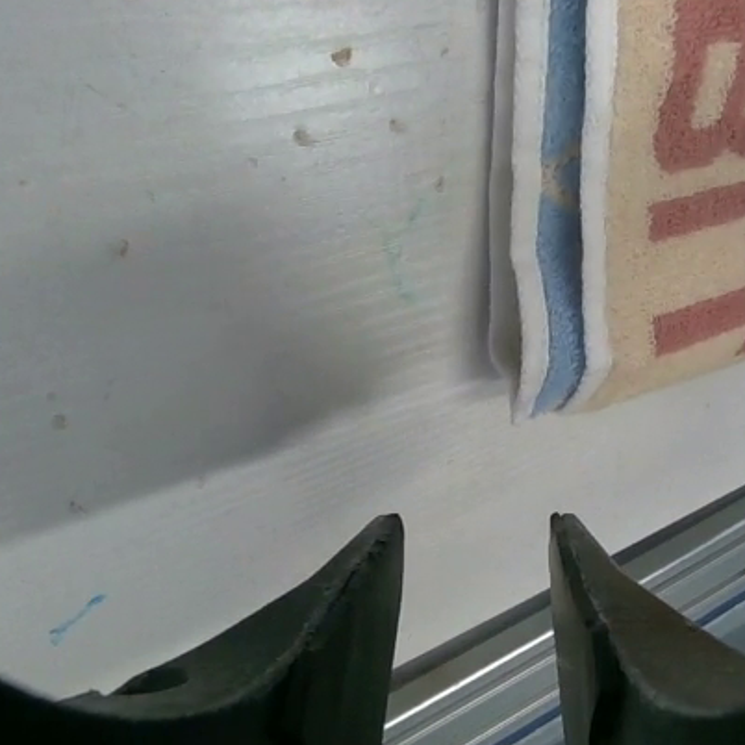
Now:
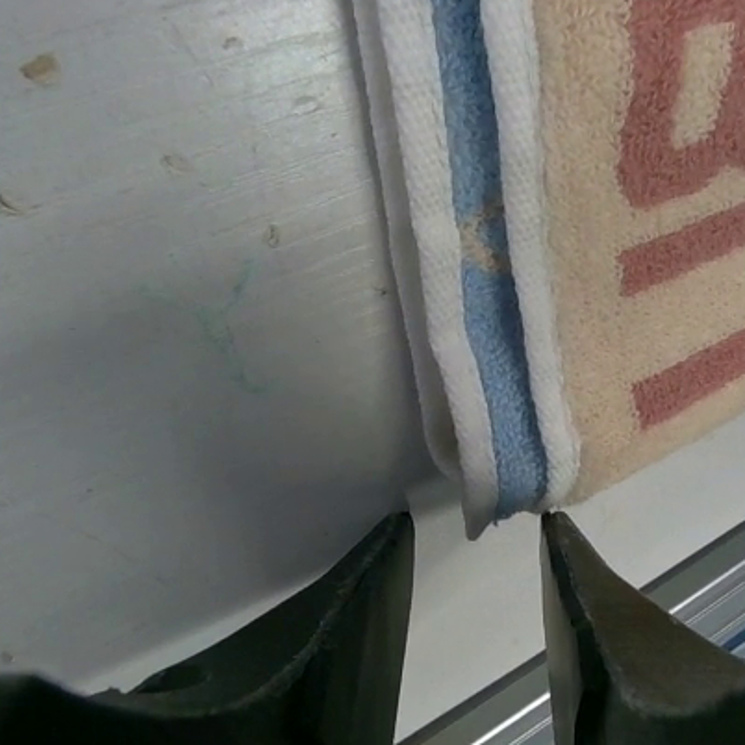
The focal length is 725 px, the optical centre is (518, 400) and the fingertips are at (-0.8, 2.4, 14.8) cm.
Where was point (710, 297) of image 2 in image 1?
[713, 256]
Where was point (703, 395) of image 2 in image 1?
[703, 338]
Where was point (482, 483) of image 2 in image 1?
[533, 377]
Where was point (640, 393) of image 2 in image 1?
[658, 326]
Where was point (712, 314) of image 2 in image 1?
[714, 271]
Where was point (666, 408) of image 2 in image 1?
[675, 342]
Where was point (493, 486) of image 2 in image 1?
[541, 381]
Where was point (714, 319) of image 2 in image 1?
[715, 276]
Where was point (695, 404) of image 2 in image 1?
[697, 345]
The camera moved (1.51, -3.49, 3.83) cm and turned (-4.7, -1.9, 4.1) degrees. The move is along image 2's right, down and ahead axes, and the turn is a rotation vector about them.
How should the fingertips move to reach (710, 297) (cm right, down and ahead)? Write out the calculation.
Same point in image 1: (713, 256)
Lens distortion: small
Without the rotation = (713, 256) rotated by (4.7, 1.9, -4.1) degrees = (730, 176)
Parallax in y = 176 - 297 = -121 px
Pixels from centre = 176 - 400 = -224 px
Depth = (focal length * move down - pixels from centre * move ahead) / parallax = (725 * (-3.49) - (-224) * 3.83) / (-121) = (-2530.25 - (-857.92)) / (-121) = -1672.33 / (-121) = 13.8 cm
Right of the camera = (x - centre x) * depth / focal length = (710 - 518) * 13.8 / 725 = 3.7 cm
Down from the camera = (y - centre y) * depth / focal length = (297 - 400) * 13.8 / 725 = -2.0 cm
Offset = (right, down, depth) - fingertips = (3.7, -2.0, 13.8) - (-0.8, 2.4, 14.8) = (4.5, -4.4, -1.0) cm
Between the fingers? no
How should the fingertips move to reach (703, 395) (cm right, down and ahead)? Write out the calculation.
Same point in image 1: (703, 338)
Lens distortion: small
Without the rotation = (703, 338) rotated by (4.7, 1.9, -4.1) degrees = (724, 262)
Parallax in y = 262 - 395 = -133 px
Pixels from centre = 262 - 400 = -138 px
Depth = (focal length * move down - pixels from centre * move ahead) / parallax = (725 * (-3.49) - (-138) * 3.83) / (-133) = (-2530.25 - (-528.54)) / (-133) = -2001.71 / (-133) = 15.1 cm
Right of the camera = (x - centre x) * depth / focal length = (703 - 518) * 15.1 / 725 = 3.9 cm
Down from the camera = (y - centre y) * depth / focal length = (395 - 400) * 15.1 / 725 = -0.1 cm
Offset = (right, down, depth) - fingertips = (3.9, -0.1, 15.1) - (-0.8, 2.4, 14.8) = (4.7, -2.5, 0.3) cm
Between the fingers? no
